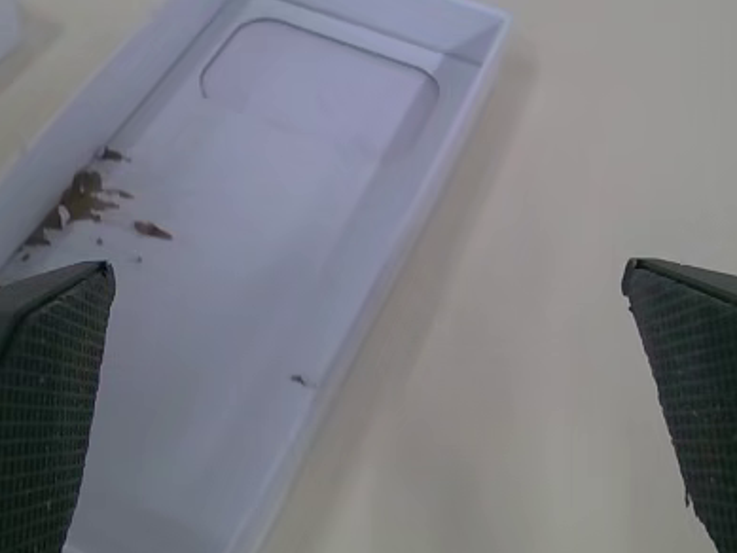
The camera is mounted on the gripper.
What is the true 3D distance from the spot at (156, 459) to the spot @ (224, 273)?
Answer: 2.2 inches
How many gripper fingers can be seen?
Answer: Two
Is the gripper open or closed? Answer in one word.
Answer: Open
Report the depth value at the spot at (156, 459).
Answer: 6.8 inches
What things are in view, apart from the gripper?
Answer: A white tray, brown flaky bits, a pale tabletop, part of another white object
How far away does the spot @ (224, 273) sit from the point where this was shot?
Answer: 8.1 inches
